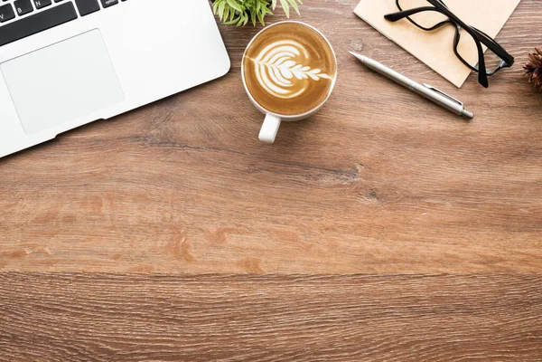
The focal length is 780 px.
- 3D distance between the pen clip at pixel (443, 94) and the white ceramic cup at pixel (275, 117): 173 millimeters
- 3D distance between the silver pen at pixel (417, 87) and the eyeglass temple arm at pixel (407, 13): 75 millimeters
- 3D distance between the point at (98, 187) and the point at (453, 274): 370 millimeters
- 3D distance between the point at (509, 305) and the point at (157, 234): 363 millimeters
